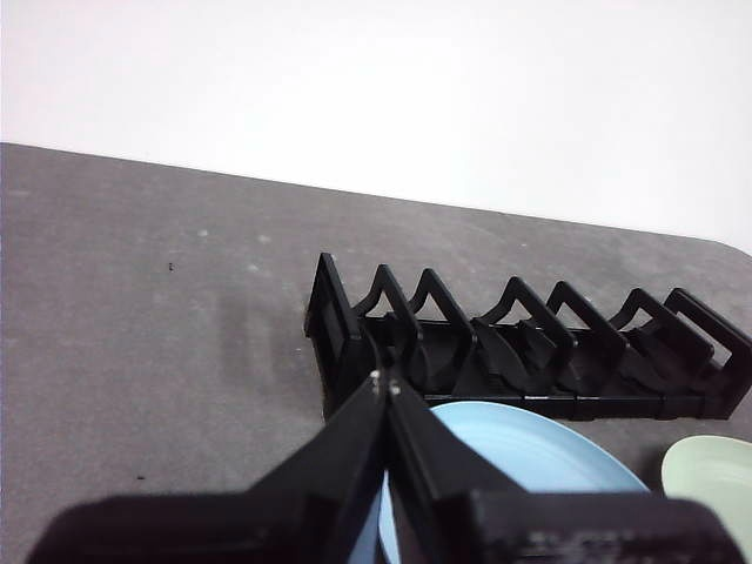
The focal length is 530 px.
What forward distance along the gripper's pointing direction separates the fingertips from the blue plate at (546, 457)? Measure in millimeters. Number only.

203

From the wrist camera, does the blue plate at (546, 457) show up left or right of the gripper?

right

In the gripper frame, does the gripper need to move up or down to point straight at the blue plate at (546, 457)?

down

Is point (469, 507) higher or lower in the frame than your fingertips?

lower

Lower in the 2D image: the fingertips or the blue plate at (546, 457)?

the blue plate at (546, 457)

